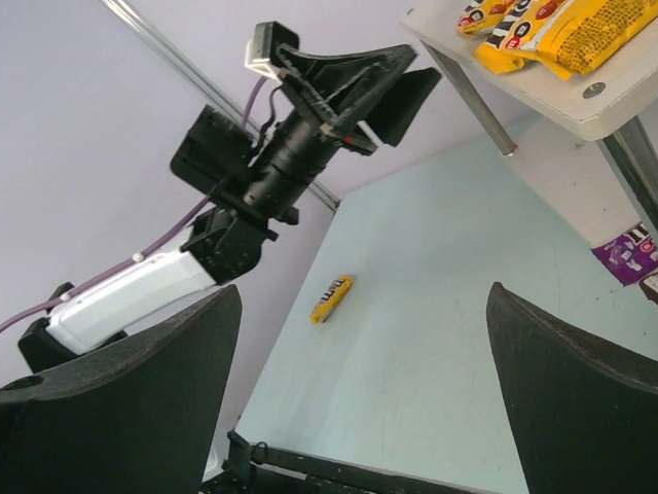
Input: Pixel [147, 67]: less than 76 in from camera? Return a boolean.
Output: true
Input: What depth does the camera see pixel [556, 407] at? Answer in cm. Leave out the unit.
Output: 9.3
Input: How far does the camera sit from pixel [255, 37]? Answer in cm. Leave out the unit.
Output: 41.5
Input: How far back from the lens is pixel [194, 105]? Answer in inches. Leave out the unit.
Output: 44.7
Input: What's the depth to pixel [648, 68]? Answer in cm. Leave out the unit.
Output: 20.9
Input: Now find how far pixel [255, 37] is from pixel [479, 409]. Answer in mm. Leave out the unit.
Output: 503
